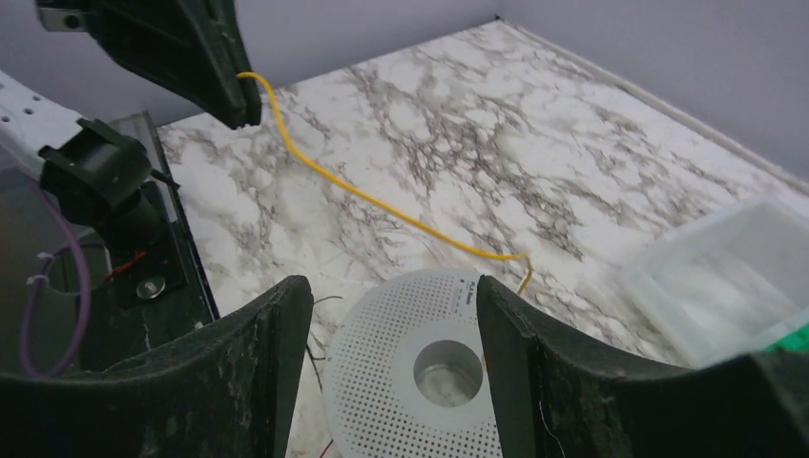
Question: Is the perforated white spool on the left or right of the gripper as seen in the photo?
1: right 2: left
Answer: 1: right

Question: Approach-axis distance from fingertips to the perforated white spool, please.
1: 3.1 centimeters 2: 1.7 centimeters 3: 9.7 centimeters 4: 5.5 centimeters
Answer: 3: 9.7 centimeters

